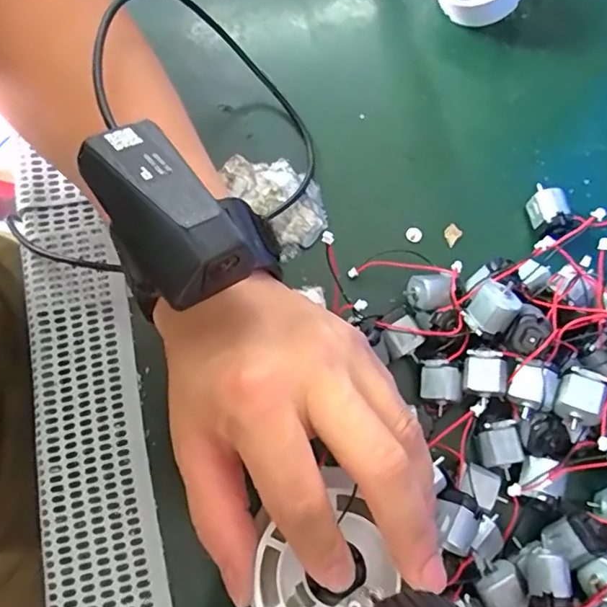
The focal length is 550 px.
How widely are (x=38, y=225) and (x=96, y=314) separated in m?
0.060

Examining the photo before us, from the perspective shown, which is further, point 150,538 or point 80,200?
point 80,200

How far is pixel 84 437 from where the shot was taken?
0.265m

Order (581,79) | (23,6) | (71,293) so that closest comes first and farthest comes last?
(23,6), (71,293), (581,79)

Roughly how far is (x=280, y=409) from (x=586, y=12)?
329 millimetres

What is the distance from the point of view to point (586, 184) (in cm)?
31.4

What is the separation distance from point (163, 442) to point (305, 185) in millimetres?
155

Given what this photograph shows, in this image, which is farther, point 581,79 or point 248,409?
point 581,79

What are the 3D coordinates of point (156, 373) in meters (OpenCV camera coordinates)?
(-0.074, 0.035, 0.277)

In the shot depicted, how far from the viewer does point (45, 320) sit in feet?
0.916

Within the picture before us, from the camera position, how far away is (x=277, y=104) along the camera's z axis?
0.322 meters

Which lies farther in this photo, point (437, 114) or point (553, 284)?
point (437, 114)

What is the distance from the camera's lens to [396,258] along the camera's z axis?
0.286 metres

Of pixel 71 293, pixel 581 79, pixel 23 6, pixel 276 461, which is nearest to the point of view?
pixel 276 461

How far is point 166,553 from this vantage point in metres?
0.252

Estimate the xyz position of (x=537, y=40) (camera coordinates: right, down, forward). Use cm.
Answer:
(14.3, -16.1, 33.9)

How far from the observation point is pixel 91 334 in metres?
0.280

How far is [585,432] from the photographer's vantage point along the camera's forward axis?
0.253m

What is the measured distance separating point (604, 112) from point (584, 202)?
0.055m

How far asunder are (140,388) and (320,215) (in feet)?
0.427

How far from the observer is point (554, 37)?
0.337 m

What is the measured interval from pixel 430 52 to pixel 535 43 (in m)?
0.064

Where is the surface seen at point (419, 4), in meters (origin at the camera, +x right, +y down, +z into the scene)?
(0.075, -0.191, 0.354)
